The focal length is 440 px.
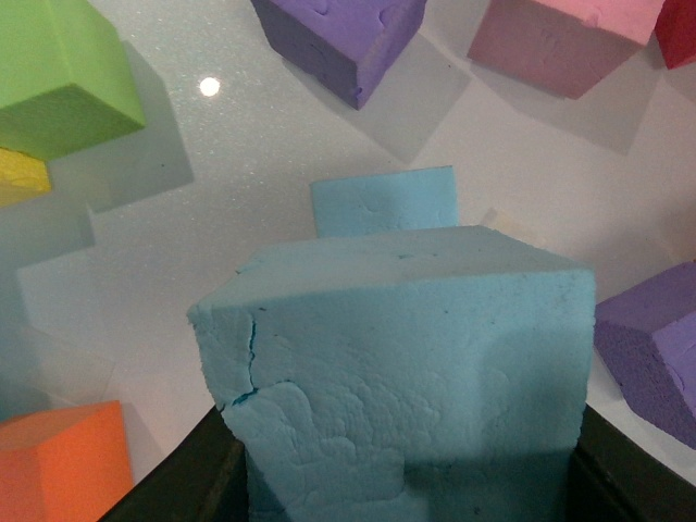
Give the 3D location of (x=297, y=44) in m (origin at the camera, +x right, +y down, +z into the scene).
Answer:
(-0.023, -0.104, 0.202)

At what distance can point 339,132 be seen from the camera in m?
0.24

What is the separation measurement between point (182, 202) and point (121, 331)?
80 mm

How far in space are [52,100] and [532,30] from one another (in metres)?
0.21

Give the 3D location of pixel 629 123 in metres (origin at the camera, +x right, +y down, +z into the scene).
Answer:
(0.155, -0.079, 0.236)

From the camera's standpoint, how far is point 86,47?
0.636 feet

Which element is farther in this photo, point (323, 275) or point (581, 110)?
point (581, 110)

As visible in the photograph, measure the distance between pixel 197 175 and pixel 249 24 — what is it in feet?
0.29

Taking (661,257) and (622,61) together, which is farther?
(661,257)

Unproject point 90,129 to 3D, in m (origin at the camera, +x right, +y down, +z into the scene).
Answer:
(-0.132, -0.071, 0.222)

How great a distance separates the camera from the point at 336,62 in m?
0.19

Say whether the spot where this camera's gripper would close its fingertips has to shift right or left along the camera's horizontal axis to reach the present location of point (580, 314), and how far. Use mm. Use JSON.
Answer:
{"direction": "right", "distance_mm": 26}

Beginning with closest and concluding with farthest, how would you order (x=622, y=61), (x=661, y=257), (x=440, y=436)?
(x=440, y=436) → (x=622, y=61) → (x=661, y=257)

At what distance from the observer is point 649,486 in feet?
0.20

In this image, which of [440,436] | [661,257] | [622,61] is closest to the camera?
[440,436]

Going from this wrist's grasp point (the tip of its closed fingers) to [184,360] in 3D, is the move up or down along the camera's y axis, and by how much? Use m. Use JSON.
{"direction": "down", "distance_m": 0.031}

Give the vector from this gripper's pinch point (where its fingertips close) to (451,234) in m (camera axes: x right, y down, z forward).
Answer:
(0.016, -0.029, 0.000)

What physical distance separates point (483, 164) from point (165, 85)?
183 millimetres

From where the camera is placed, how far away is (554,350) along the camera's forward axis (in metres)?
0.07

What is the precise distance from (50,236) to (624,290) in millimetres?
321

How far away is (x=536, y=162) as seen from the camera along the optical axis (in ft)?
0.78

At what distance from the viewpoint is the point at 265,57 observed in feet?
0.79

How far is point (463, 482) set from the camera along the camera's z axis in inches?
2.72

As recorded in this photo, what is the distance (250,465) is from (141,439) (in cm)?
20.7

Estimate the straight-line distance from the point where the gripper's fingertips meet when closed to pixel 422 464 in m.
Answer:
0.04

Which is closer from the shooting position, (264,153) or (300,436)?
(300,436)

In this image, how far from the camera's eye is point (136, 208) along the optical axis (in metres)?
0.24
